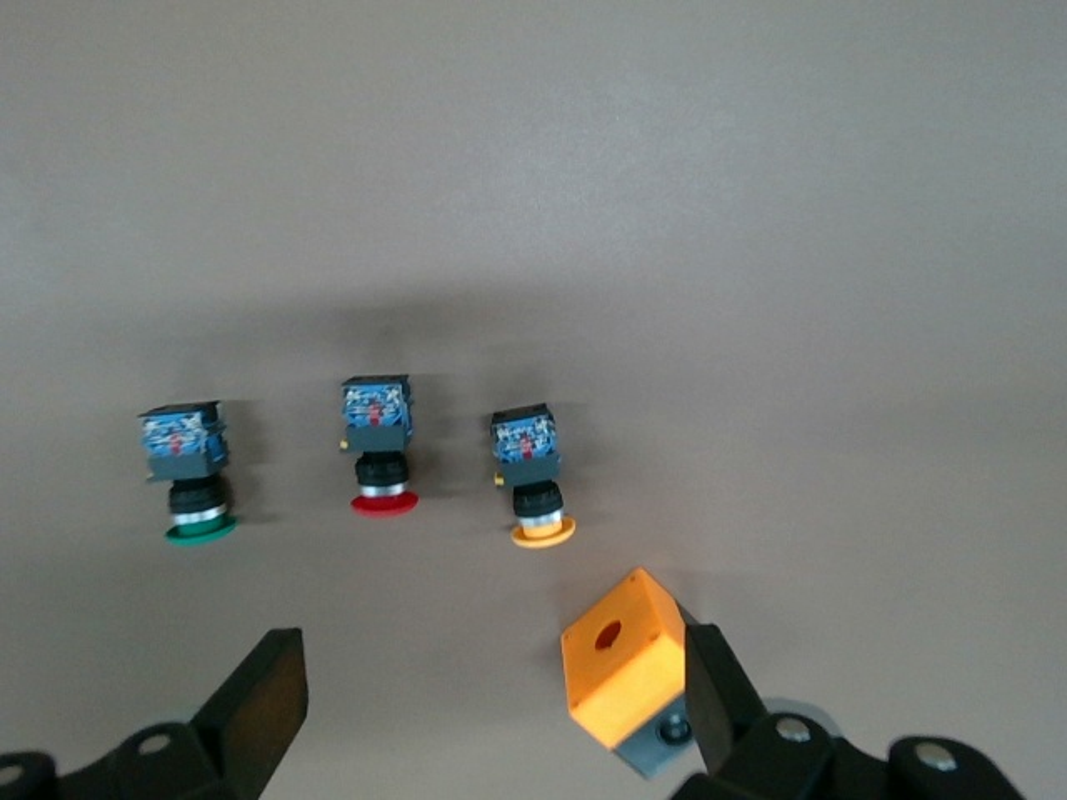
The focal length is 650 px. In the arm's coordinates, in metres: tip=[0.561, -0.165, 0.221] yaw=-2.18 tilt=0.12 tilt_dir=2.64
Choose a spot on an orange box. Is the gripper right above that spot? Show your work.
Orange box: at (624, 649)
Where the gripper would land: (509, 424)
Gap right in the picture ≈ 0.062 m
Gap up in the picture ≈ -0.122 m
Picture right, in the arm's axes = (cos(yaw), sin(yaw)) = (cos(-2.18), sin(-2.18)) = (-0.572, -0.820)
Picture up, in the arm's axes = (-sin(yaw), cos(yaw)) = (0.820, -0.572)
Move = gap right × picture right + gap up × picture up = 0.062 × (-0.572, -0.820) + (-0.122) × (0.820, -0.572) = (-0.136, 0.019) m
New position = tip + move = (0.561, -0.165) + (-0.136, 0.019) = (0.425, -0.146) m
Length of the move = √((-0.136)² + 0.019²) = 0.137 m
Lined up (within 0.02 m)? 0.137 ≥ 0.02, so no
